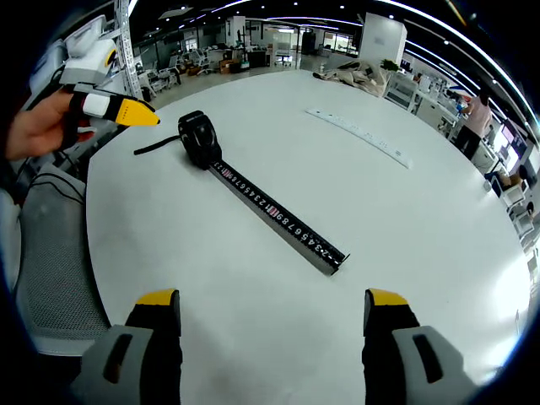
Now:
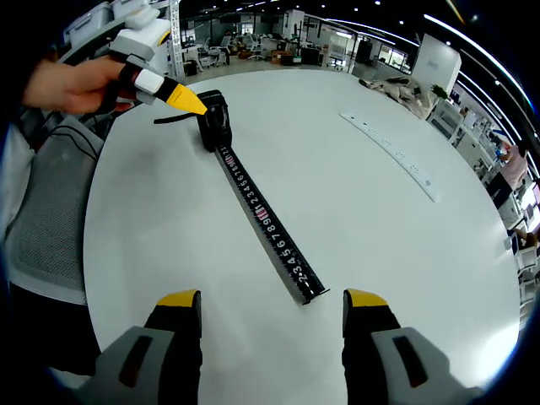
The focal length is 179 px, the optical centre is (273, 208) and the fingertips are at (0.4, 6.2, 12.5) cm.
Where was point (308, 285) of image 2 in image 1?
[330, 257]
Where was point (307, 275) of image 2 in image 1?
[327, 249]
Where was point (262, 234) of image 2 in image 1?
[280, 228]
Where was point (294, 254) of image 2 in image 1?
[311, 236]
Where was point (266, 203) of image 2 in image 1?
[274, 201]
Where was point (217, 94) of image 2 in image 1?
[201, 115]
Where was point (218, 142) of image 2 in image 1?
[210, 159]
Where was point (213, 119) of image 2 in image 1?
[203, 138]
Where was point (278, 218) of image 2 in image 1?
[288, 210]
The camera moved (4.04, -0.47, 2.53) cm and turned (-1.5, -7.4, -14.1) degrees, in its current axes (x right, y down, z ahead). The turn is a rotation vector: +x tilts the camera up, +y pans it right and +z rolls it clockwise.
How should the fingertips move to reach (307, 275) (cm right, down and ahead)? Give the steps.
In image 1: (327, 249)
Lens distortion: small
Without the rotation = (327, 249) rotated by (1.5, 7.4, 14.1) degrees = (341, 261)
Disparity in x = 341 - 307 = 34 px
Pixels from centre = 341 - 273 = 68 px
Depth = (focal length * move right - pixels from centre * move ahead) / disparity = (179 * 4.04 - 68 * 2.53) / 34 = (723.16 - 172.04) / 34 = 551.12 / 34 = 16.2 cm
Right of the camera ~ 3.3 cm
Down from the camera ~ 6.4 cm
Offset = (right, down, depth) - fingertips = (3.3, 6.4, 16.2) - (0.4, 6.2, 12.5) = (2.9, 0.2, 3.7) cm
Between the fingers? no
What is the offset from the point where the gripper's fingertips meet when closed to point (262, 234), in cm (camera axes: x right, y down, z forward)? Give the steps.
In image 1: (280, 228)
Lens distortion: small
Without the rotation = (280, 228) rotated by (1.5, 7.4, 14.1) degrees = (299, 227)
Disparity in x = 299 - 262 = 37 px
Pixels from centre = 299 - 273 = 26 px
Depth = (focal length * move right - pixels from centre * move ahead) / disparity = (179 * 4.04 - 26 * 2.53) / 37 = (723.16 - 65.78) / 37 = 657.38 / 37 = 17.8 cm
Right of the camera = (x - centre x) * depth / focal length = (262 - 273) * 17.8 / 179 = -1.1 cm
Down from the camera = (y - centre y) * depth / focal length = (234 - 208) * 17.8 / 179 = 2.6 cm
Offset = (right, down, depth) - fingertips = (-1.1, 2.6, 17.8) - (0.4, 6.2, 12.5) = (-1.5, -3.6, 5.3) cm
Between the fingers? no
